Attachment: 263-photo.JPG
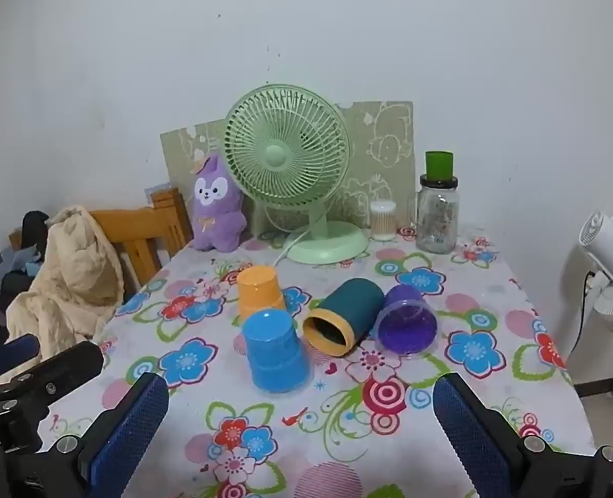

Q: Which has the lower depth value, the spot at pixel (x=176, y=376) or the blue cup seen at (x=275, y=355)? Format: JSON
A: {"result": "blue cup seen at (x=275, y=355)"}
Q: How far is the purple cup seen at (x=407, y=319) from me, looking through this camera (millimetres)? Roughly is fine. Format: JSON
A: {"result_mm": 355}
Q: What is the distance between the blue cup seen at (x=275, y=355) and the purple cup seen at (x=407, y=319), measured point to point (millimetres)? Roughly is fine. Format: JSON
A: {"result_mm": 161}
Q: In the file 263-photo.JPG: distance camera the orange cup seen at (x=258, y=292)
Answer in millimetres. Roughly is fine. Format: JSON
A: {"result_mm": 394}
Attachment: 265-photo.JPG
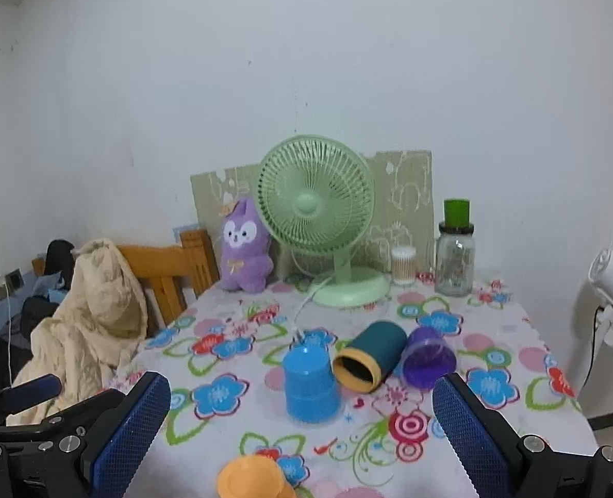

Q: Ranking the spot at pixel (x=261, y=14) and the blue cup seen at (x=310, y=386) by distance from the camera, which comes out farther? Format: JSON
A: {"result": "spot at pixel (x=261, y=14)"}
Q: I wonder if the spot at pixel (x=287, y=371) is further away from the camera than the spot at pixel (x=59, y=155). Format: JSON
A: {"result": false}
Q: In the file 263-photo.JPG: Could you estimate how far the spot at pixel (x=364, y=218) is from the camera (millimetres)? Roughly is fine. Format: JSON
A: {"result_mm": 722}
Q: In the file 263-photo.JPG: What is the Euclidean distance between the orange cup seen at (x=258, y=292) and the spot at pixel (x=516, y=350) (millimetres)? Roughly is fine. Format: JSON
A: {"result_mm": 342}
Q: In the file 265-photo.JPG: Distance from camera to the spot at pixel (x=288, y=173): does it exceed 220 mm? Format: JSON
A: {"result": true}
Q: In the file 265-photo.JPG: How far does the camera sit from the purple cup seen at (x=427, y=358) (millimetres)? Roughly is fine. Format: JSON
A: {"result_mm": 359}
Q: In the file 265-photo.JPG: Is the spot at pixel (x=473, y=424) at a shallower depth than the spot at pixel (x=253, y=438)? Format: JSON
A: {"result": true}
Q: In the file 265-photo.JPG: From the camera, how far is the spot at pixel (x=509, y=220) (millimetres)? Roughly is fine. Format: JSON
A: {"result_mm": 640}
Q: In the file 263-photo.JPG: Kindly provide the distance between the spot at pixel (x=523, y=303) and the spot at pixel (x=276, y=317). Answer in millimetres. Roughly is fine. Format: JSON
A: {"result_mm": 373}
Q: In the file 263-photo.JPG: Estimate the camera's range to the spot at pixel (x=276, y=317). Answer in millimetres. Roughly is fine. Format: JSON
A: {"result_mm": 319}
